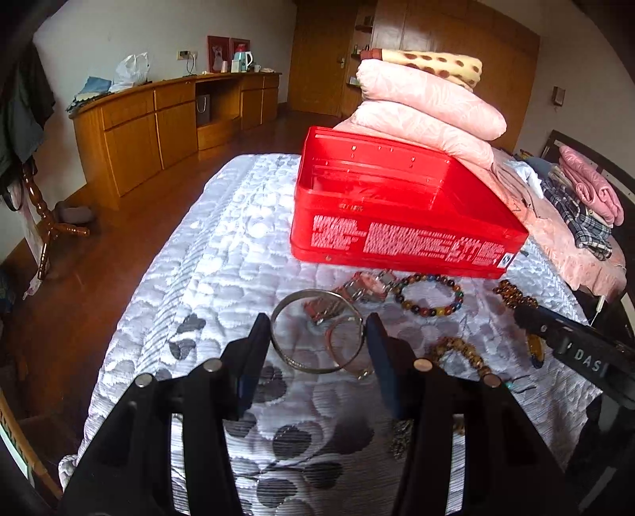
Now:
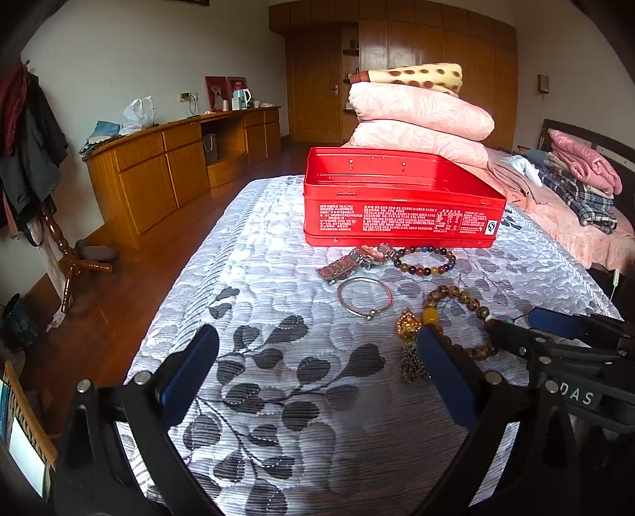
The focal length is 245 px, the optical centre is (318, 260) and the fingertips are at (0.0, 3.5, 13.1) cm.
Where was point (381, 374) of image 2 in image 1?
[368, 450]
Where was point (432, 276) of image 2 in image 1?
[437, 317]
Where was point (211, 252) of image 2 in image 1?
[176, 255]
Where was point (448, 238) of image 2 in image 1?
[458, 268]
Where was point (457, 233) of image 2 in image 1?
[469, 264]
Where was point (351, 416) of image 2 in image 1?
[332, 495]
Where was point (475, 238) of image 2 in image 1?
[486, 270]
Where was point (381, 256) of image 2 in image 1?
[382, 290]
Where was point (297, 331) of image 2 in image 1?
[274, 389]
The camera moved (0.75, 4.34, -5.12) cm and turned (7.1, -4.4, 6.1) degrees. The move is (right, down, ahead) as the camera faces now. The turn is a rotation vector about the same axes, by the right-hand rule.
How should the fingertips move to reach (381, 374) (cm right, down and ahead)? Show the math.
Match in image 1: (368, 450)
Lens distortion: too large to triangulate
Estimated depth ~ 14.0 cm
Right of the camera ~ 4.0 cm
Down from the camera ~ 7.3 cm
From the fingertips = (right, down, depth) - fingertips = (4.0, 7.3, 14.0) - (0.0, 3.5, 13.1) = (4.0, 3.8, 0.9) cm
If I closed now, would that point be between the fingertips? no
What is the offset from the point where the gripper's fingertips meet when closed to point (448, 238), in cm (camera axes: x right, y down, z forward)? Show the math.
Match in image 1: (458, 268)
Lens distortion: large, but it mostly cancels out here
Without the rotation = (458, 268) rotated by (-7.1, 4.4, -6.1) degrees = (487, 283)
Parallax in y = 283 - 238 = 45 px
Pixels from centre = 283 - 260 = 23 px
Depth = (focal length * move down - pixels from centre * move ahead) / parallax = (245 * 4.34 - 23 * (-5.12)) / 45 = (1063.3 - (-117.76)) / 45 = 1181.06 / 45 = 26.2 cm
Right of the camera ~ 15.5 cm
Down from the camera ~ -2.6 cm
From the fingertips = (right, down, depth) - fingertips = (15.5, -2.6, 26.2) - (0.0, 3.5, 13.1) = (15.5, -6.1, 13.1) cm
If I closed now, would that point be between the fingertips? no
